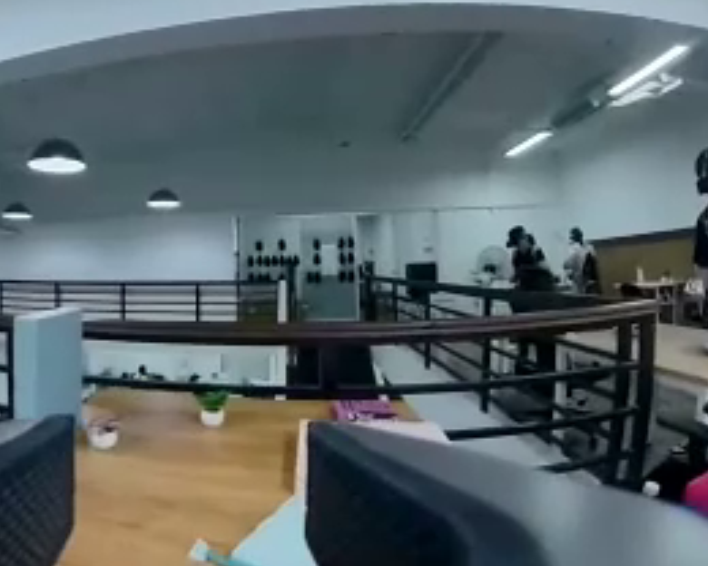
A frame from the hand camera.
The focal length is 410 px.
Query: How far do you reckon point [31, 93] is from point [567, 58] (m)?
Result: around 5.96m
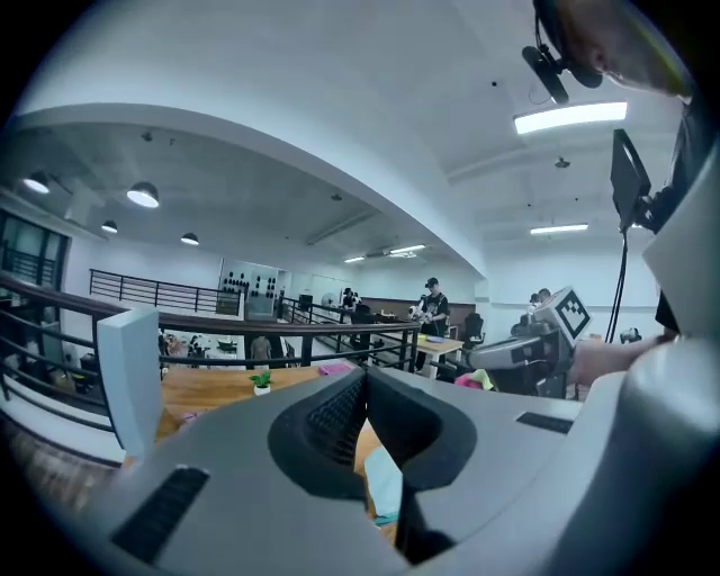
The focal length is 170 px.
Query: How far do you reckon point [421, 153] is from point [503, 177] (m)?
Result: around 1.64m
